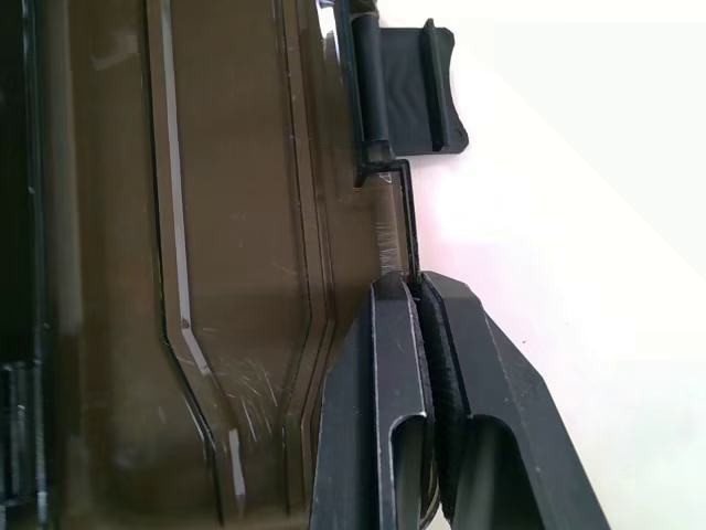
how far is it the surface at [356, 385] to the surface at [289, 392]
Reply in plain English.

approx 0.037m

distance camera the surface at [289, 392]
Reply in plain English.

That's 0.097m.

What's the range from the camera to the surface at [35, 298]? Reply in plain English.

That's 0.094m.

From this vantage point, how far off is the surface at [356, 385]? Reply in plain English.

0.065m or so.

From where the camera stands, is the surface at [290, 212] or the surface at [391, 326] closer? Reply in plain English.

The surface at [391, 326], it seems.

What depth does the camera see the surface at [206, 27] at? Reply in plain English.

About 0.112m from the camera.

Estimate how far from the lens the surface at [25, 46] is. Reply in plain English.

Estimated at 0.104m.

